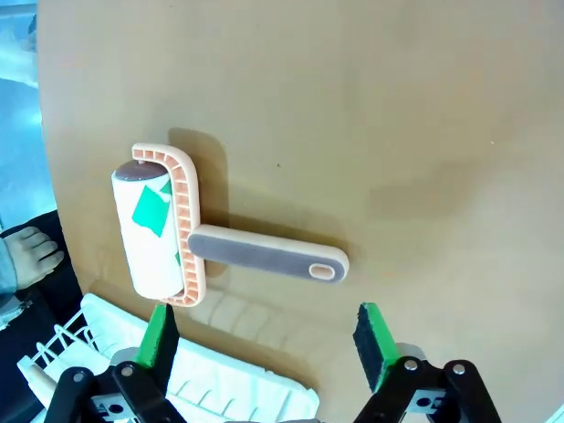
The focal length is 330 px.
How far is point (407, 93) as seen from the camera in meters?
0.16

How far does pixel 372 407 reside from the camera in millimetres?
73

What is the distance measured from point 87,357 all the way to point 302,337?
0.873ft

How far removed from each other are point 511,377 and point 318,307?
191mm

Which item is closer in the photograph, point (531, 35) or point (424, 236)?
point (531, 35)

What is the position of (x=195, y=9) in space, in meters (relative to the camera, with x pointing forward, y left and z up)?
(0.177, 0.054, 0.128)

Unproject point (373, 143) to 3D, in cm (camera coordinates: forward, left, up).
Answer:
(18.0, -5.2, 3.9)

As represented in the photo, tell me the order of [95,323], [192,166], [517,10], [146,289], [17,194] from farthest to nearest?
[17,194]
[95,323]
[146,289]
[192,166]
[517,10]

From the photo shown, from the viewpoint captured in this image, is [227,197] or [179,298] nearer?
[227,197]

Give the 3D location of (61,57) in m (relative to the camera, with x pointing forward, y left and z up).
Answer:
(0.228, 0.199, 0.141)

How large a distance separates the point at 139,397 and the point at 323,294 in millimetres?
179

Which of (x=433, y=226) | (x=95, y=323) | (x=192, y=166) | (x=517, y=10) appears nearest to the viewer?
(x=517, y=10)

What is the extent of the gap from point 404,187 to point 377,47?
8.1 cm

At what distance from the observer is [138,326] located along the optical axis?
322 millimetres

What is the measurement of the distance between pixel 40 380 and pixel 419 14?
430 mm

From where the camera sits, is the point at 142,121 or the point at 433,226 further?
the point at 142,121

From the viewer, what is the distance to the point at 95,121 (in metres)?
0.24

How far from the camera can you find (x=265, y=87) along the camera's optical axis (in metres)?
0.19

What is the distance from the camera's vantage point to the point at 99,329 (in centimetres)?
35.6

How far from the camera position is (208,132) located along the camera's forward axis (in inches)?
8.41

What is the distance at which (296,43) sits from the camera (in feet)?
0.55

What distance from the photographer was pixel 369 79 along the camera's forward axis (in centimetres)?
16.5

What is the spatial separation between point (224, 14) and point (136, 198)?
5.15 inches
